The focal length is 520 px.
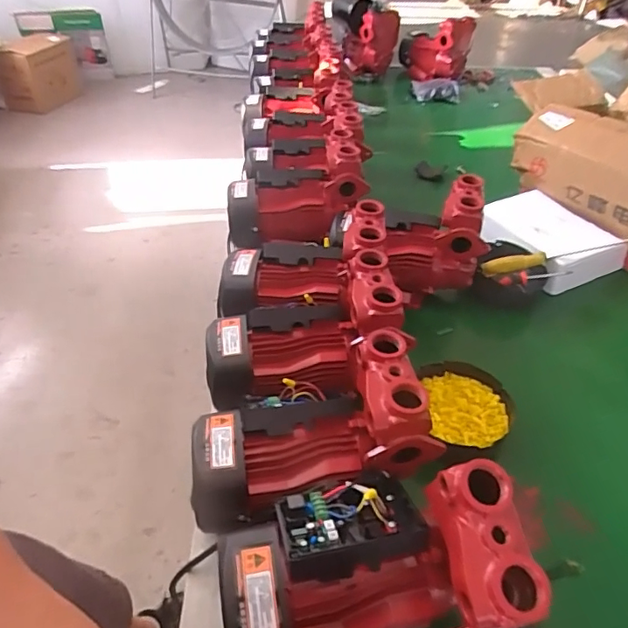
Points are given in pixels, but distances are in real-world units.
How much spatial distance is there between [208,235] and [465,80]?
1.16 metres

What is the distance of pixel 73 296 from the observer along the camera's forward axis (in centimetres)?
196.7

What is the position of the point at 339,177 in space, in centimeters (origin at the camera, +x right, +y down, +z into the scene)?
(4.3, -22.9, 87.2)

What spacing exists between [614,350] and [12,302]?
196.3 cm

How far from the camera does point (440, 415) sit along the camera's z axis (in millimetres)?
684

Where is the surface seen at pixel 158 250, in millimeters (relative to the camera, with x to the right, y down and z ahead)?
(-636, -260, 2124)

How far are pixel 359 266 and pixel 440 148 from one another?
32.58 inches

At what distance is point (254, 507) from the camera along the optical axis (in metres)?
0.54

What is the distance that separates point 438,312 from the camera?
0.88 meters

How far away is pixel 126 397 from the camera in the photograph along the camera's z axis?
163.2 cm

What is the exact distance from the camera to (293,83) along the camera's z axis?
1.27 meters

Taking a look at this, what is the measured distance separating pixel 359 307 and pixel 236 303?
9.06 inches

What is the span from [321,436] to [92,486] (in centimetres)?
111.1

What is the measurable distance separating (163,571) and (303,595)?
38.51 inches

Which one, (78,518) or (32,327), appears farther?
(32,327)

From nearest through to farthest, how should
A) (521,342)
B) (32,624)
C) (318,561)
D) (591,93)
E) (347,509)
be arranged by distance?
1. (32,624)
2. (318,561)
3. (347,509)
4. (521,342)
5. (591,93)

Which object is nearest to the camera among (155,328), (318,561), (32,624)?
(32,624)

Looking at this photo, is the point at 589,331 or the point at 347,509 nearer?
the point at 347,509

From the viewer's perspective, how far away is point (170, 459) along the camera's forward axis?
58.04 inches

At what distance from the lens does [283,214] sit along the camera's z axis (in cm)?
93.1

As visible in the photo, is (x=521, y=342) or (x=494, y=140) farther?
(x=494, y=140)

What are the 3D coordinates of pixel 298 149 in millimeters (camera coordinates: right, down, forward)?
(-31, -334, 1049)

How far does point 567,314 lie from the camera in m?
0.90
